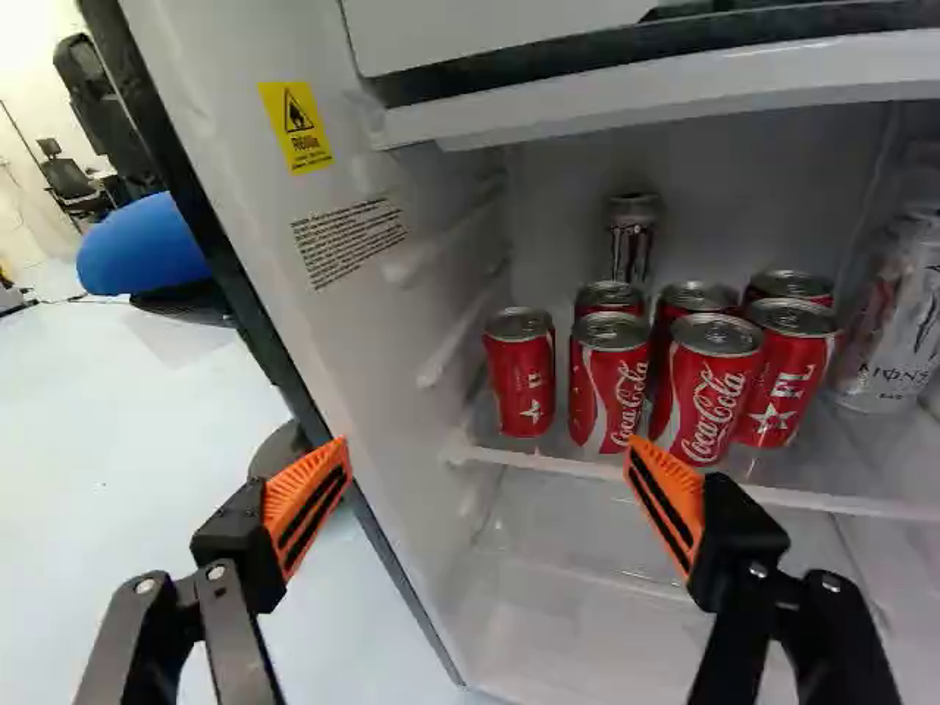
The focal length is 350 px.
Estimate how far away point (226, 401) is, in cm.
108.9
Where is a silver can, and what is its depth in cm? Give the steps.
Position in the image: (632, 221)
Edge pixels: (611, 240), (654, 240)
Span in pixels = 654 − 611 = 43 px
Real span ≈ 4.1 cm
Distance from the camera = focal length × real span / span in pixels = 350 × 4.1 / 43 = 33.4 cm
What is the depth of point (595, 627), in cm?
48.7
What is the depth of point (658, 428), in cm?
26.5
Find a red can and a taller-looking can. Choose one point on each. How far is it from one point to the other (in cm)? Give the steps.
Red can: pixel (608, 338), depth ≈ 24.0 cm
Taller-looking can: pixel (517, 334), depth ≈ 25.9 cm
Gap across the image ≈ 6.1 cm
Depth gap = 25.9 − 24.0 = 1.9 cm
Total distance = √(gap across the image² + depth gap²) = √(6.1² + 1.9²) = 6.4 cm
